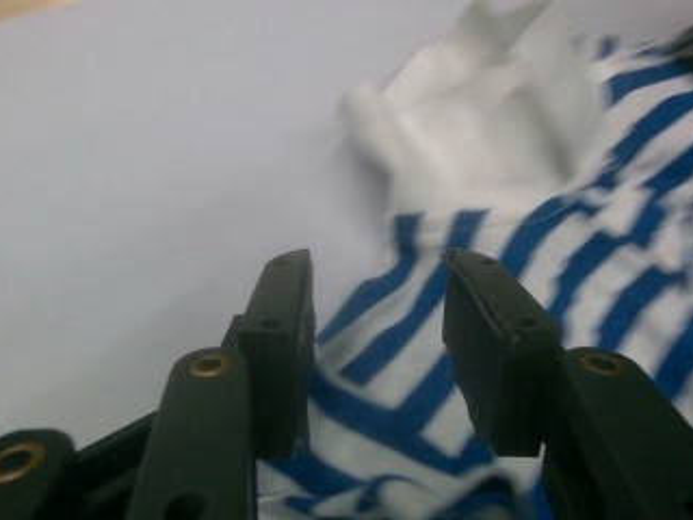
- Taking depth into account, what's the distance between the surface at (356, 31) and the surface at (481, 150)? Give it in centimeters. A rough figure will do. Use a full sentence.
- Taking depth into account, the surface at (356, 31) and the surface at (481, 150) are 10cm apart.
- Find the distance between the surface at (551, 204) and the surface at (369, 66). Give it in centimeters. A rough figure will do. Use a full sentence.
- The 3D distance between the surface at (551, 204) and the surface at (369, 66) comes to 10cm.
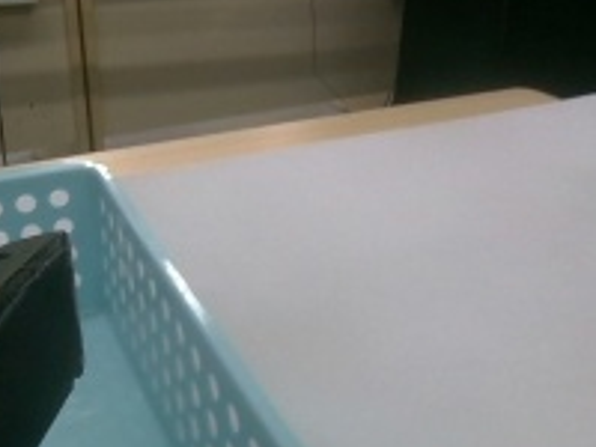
- Taking depth into account, what's the distance between the surface at (284, 180) and the surface at (537, 341)? Give it in centimeters. A rough figure will do. Use a full sentence.
- Taking depth into account, the surface at (284, 180) and the surface at (537, 341) are 23cm apart.
- Find the distance between the surface at (531, 52) and the surface at (102, 290). Give it in centimeters. A rough figure will do. Use a full sentence.
- The 3D distance between the surface at (531, 52) and the surface at (102, 290) comes to 139cm.
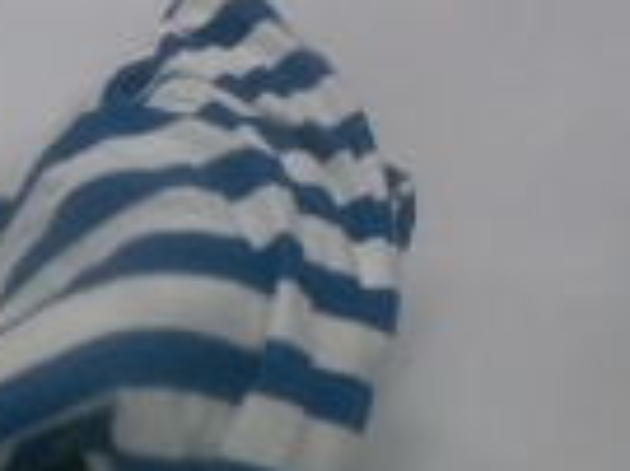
- Taking depth into account, what's the distance between the surface at (585, 347) and the surface at (427, 202)? Give it in centimeters. A rough figure will do. Use a full sentence.
- Taking depth into account, the surface at (585, 347) and the surface at (427, 202) are 6cm apart.
- Find the distance between the surface at (184, 244) and the surface at (543, 394). Give it in centimeters. A rough figure will do. Use a full sentence.
- The 3D distance between the surface at (184, 244) and the surface at (543, 394) comes to 13cm.
